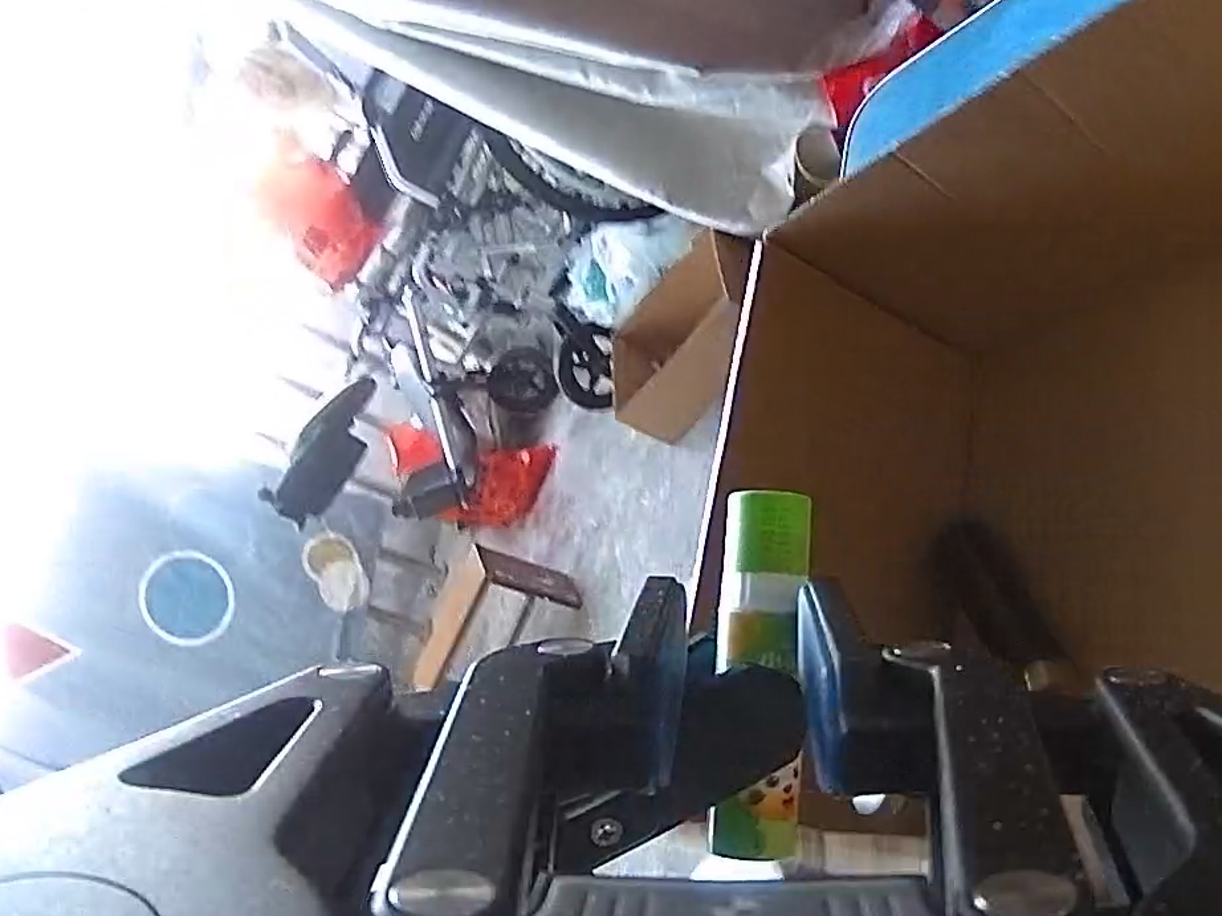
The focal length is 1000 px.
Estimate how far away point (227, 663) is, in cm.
208.7
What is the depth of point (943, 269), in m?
0.40
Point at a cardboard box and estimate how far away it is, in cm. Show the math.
Location: (666, 373)
Endpoints: (654, 436), (693, 242)
Size in the image = √((693 − 654)² + (436 − 242)²) = 198 px
Real size ≈ 34.0 cm
Distance = focal length × real size ÷ size in the image = 1000 × 34.0 ÷ 198 = 171.7 cm
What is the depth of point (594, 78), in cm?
145.7
